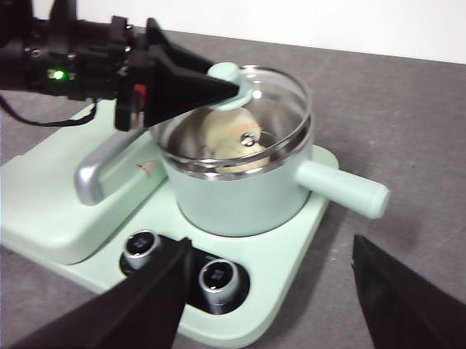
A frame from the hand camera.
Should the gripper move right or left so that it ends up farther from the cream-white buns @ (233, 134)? Right.
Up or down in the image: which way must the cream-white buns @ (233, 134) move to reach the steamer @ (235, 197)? Down.
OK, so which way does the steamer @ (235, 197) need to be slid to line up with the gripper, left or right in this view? Right.
